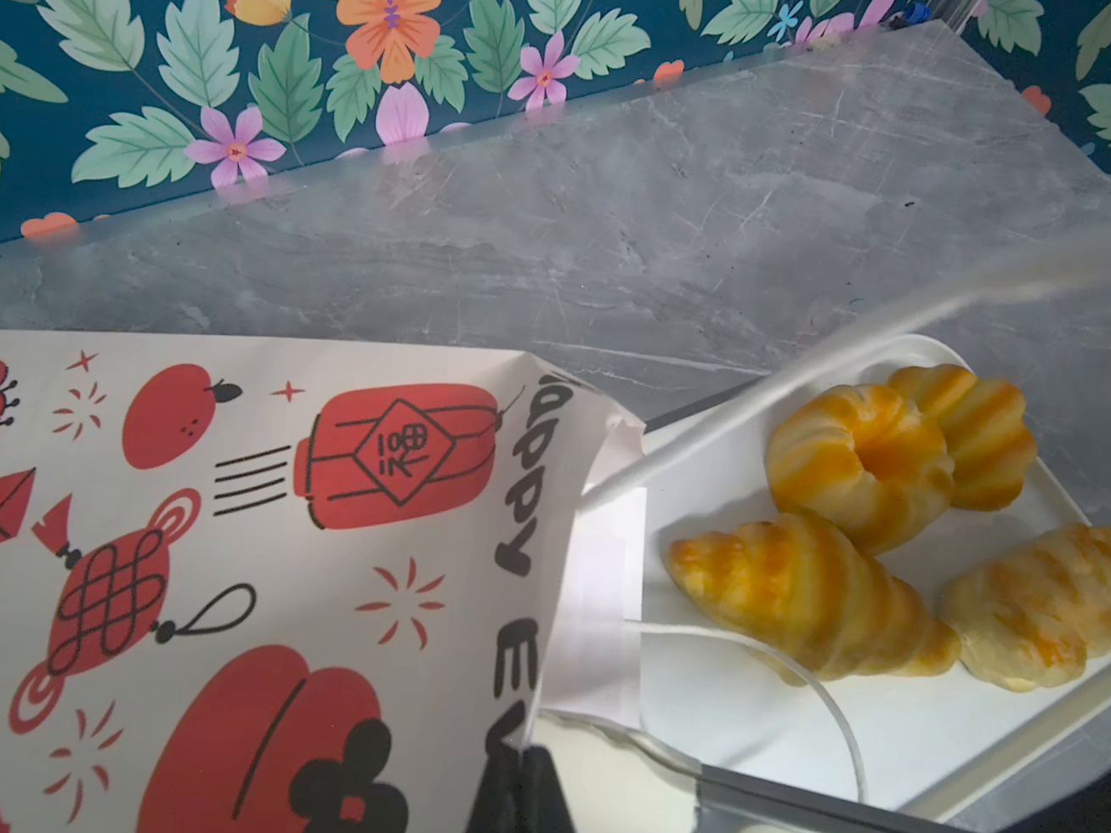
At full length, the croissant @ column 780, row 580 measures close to 13.7 cm.
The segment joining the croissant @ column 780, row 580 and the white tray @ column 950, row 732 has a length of 12.8 cm.
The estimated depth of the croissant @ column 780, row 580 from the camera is 27.3 cm.
